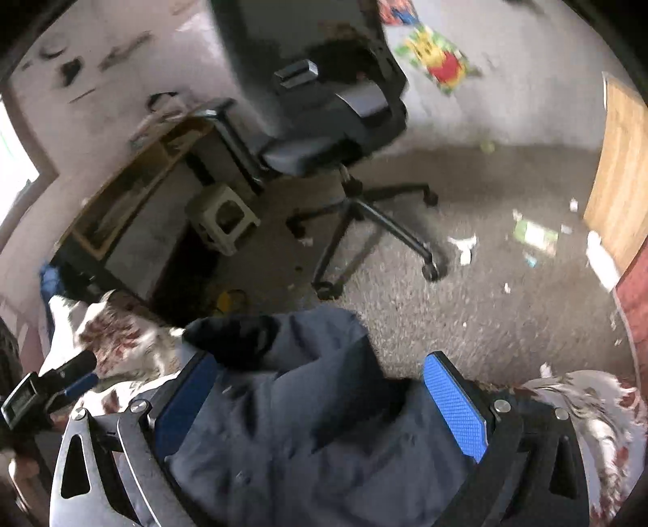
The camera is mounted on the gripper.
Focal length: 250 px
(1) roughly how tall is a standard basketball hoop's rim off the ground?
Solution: a standard basketball rim is about 3.05 metres (10 feet) off the ground.
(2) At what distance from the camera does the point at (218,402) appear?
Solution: 21.0 cm
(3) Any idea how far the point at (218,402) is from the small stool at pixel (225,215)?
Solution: 109.7 cm
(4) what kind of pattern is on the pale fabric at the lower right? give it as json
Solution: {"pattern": "floral"}
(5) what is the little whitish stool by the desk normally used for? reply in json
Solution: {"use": "sitting on"}
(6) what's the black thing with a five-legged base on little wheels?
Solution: it's an office chair.
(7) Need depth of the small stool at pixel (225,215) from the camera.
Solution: 114.2 cm
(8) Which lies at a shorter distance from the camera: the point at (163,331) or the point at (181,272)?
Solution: the point at (163,331)
